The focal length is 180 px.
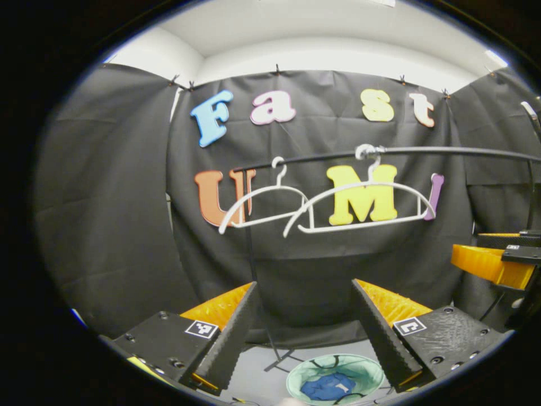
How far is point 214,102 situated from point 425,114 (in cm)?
111.0

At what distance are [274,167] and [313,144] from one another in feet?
1.20

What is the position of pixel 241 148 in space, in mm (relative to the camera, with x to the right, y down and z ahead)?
(-139, -278, 783)

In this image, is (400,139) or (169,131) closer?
(400,139)

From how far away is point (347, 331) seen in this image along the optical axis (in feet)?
2.68

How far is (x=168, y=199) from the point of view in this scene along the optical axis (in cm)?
84.3

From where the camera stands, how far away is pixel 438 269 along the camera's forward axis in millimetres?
611

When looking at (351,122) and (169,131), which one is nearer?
(351,122)

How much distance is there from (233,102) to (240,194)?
0.53 meters

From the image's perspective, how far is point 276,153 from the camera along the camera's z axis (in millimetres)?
764

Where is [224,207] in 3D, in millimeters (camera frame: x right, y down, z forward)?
(-217, 21, 820)

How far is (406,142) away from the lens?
64.6 cm

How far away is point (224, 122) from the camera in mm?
782

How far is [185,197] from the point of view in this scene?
0.83 meters

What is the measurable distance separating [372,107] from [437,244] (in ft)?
2.92

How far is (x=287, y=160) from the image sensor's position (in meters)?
0.45

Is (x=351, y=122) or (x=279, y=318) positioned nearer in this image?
(x=351, y=122)
